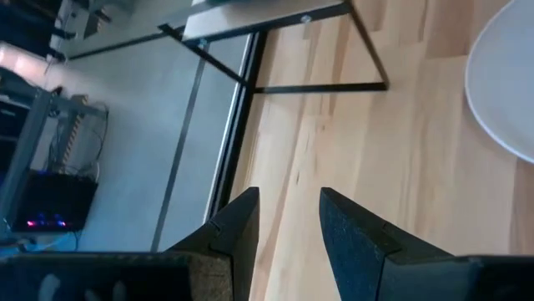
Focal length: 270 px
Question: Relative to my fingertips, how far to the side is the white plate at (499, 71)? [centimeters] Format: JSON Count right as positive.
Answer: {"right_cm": 20.9}

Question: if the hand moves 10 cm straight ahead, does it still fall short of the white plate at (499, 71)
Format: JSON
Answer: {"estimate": true}

